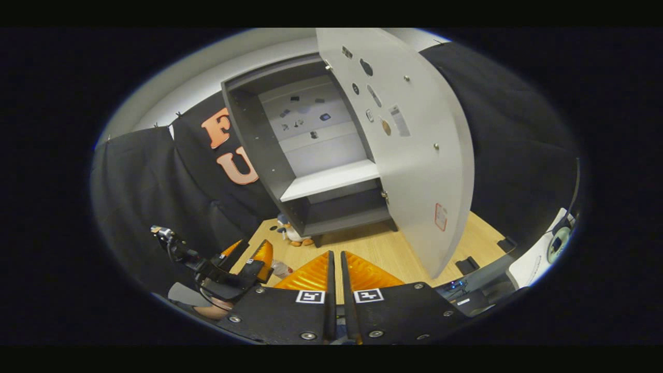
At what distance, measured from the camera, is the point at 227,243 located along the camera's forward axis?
2.929 ft

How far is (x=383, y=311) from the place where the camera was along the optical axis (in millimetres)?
49

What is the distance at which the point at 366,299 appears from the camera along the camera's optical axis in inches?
2.31

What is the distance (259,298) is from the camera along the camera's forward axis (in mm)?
57

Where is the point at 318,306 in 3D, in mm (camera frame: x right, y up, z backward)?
(-6, -57, -55)

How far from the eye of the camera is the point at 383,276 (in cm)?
8.7

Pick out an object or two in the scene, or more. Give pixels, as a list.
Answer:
- door (414, 155)
- bottle (281, 269)

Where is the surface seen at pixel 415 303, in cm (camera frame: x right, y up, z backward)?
(3.7, -5.6, -5.0)

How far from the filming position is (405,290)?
0.201ft

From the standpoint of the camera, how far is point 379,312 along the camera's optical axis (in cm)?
4.8

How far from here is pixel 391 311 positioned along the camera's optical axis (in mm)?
48
